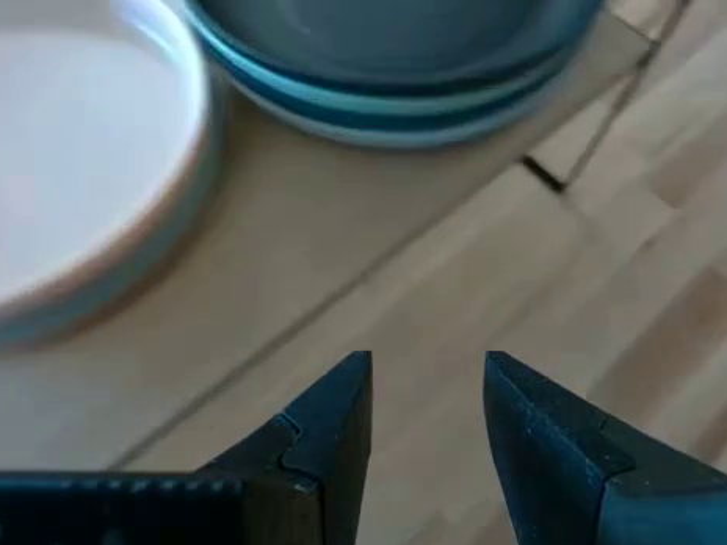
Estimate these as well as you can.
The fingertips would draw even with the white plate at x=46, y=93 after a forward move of 16.8 centimeters.
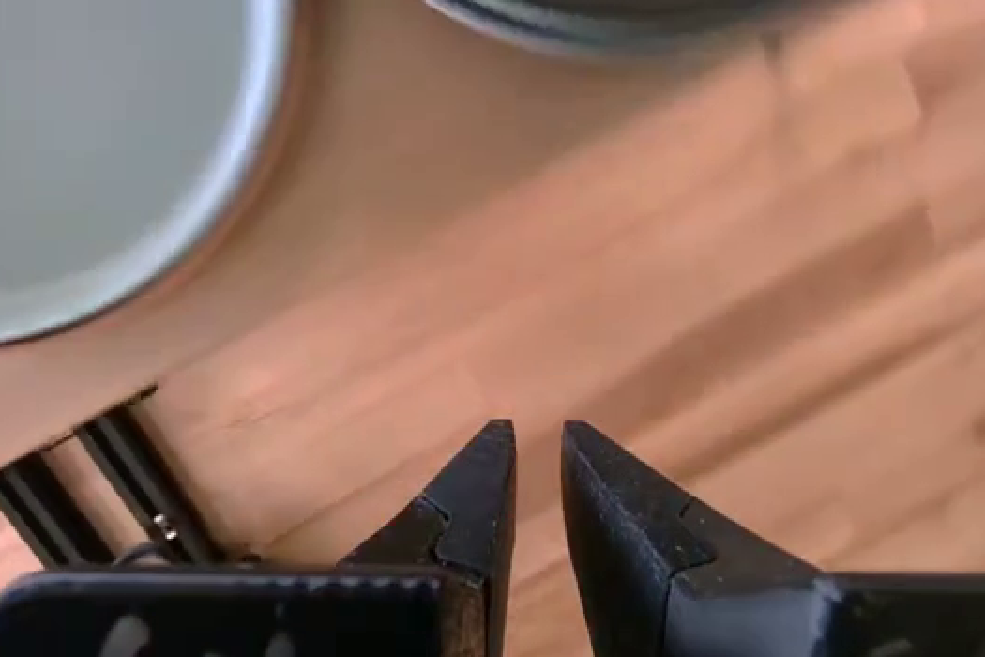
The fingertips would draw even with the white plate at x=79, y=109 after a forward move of 8.9 centimeters.
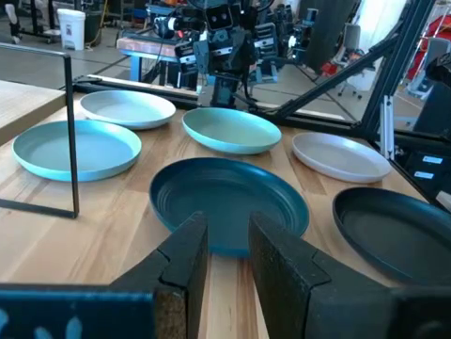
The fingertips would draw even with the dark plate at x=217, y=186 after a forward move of 30.9 centimeters.
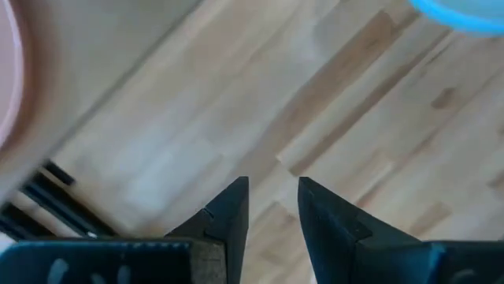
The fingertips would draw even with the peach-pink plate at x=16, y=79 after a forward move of 6.6 centimeters.
